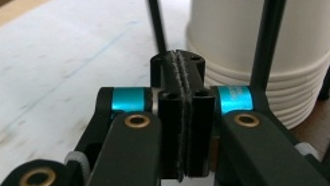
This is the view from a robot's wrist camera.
> Measure the stacked white cups at column 231, row 16 to point column 187, row 82, straight line. Measure in centimetres. Reply in plain English.
I'd say 4.0 cm.
> From the camera, how far is the stacked white cups at column 231, row 16 in centimetres? Reply in plain English.
It's roughly 11.6 cm from the lens.
> How far is point column 199, row 40 away from point column 309, row 168 in centimetres? Reply in plain English.
Around 8.9 cm.
> quick check: point column 199, row 40 or point column 145, row 121 closer to cam? Reply in plain English.
Going with point column 145, row 121.
> So is point column 7, row 170 further from the camera than 8.3 cm, would you say? Write 1 for yes and 0 for no.
1
> how far away is point column 7, row 170 from point column 324, row 136
Measure in centimetres. Reply in plain English.
About 18.3 cm.
> closer one? point column 324, row 136 / point column 44, row 78
Reply in plain English.
point column 324, row 136
